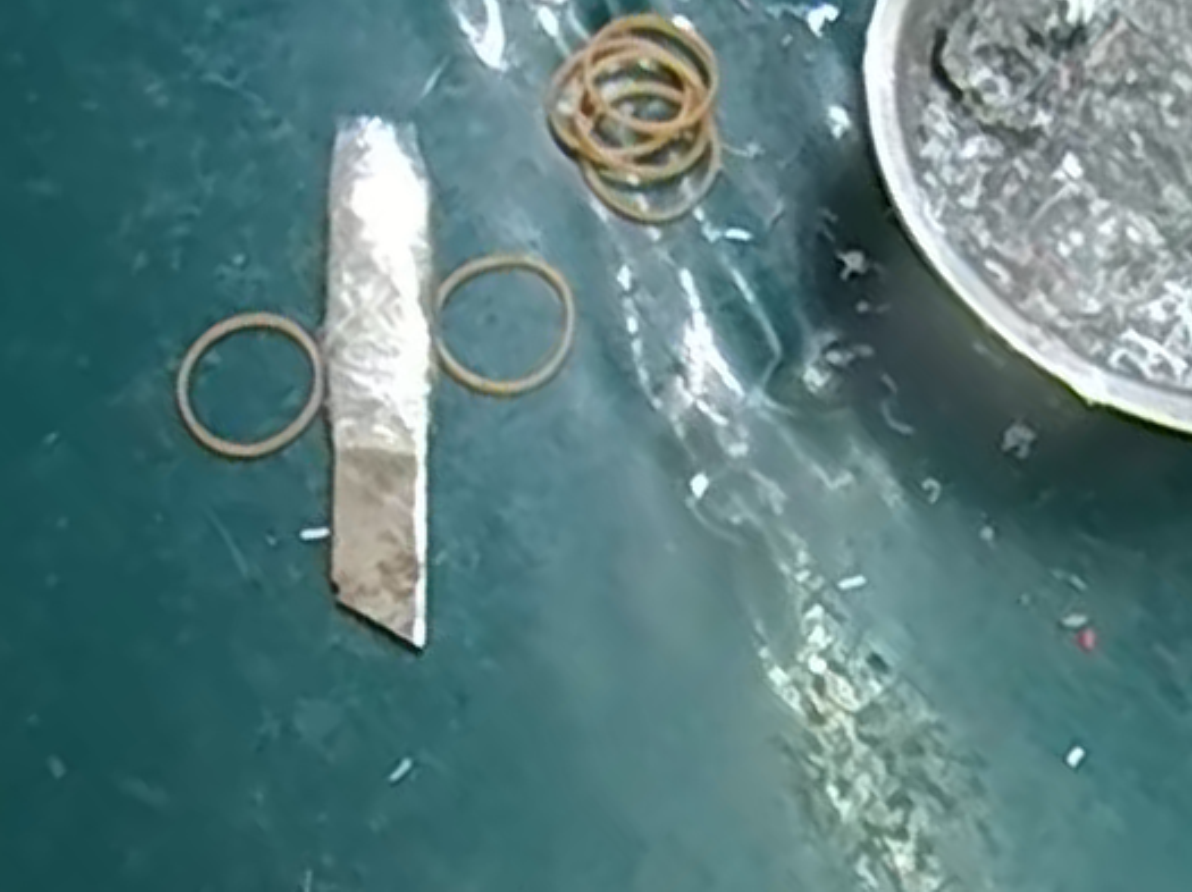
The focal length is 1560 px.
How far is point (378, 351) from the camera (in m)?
0.300
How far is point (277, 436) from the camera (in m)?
0.306
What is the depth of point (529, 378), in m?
0.311
